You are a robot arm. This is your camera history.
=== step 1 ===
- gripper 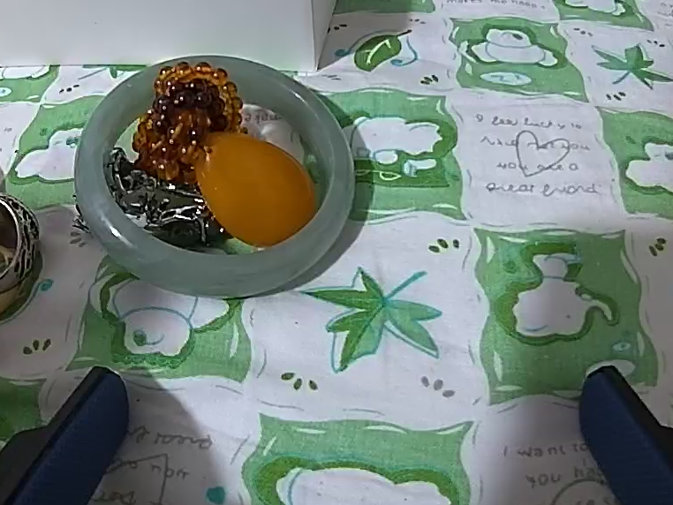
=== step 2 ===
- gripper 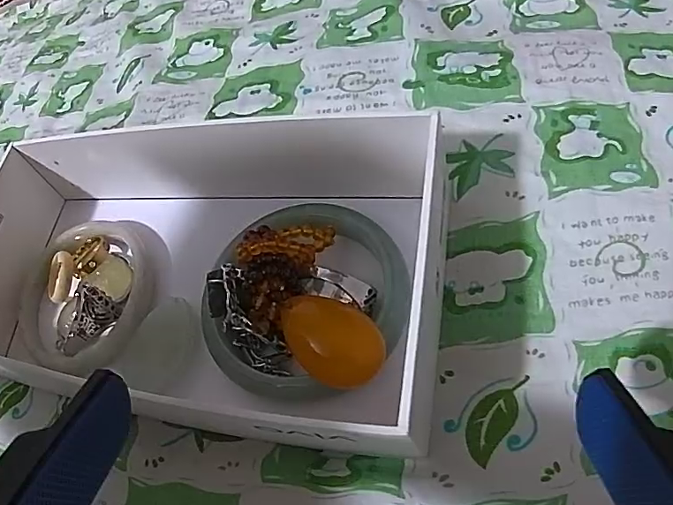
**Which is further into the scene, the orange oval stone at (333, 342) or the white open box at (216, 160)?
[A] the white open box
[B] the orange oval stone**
[A] the white open box

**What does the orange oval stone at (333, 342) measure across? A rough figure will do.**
2 centimeters

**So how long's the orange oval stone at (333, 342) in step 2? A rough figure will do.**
3 centimeters

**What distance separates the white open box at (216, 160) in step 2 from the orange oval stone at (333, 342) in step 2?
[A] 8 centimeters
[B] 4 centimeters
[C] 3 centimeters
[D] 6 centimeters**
[A] 8 centimeters

